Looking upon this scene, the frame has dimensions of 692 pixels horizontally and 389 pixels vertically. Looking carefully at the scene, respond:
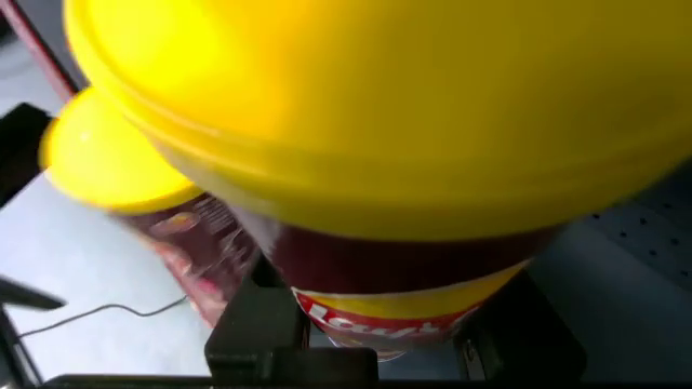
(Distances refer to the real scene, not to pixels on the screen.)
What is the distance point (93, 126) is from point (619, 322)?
37.0 centimetres

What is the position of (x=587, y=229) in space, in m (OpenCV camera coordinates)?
(0.230, 0.030, 0.331)

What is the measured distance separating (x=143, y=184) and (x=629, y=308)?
1.191 feet

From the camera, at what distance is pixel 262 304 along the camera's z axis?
0.082 meters

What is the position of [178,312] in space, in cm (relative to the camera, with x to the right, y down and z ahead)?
(-52.9, 37.5, 116.1)

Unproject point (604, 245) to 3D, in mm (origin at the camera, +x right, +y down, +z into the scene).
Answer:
(239, 44, 322)

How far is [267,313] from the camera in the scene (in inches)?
3.14

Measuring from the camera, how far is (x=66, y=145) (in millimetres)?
108

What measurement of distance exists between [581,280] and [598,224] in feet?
0.193

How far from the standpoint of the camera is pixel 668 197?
0.270 metres

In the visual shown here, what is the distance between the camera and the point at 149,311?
1.148m

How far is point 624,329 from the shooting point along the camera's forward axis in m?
0.284

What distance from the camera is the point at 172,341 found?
1.124 metres

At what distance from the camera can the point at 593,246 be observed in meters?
0.321

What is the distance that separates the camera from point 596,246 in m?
0.321
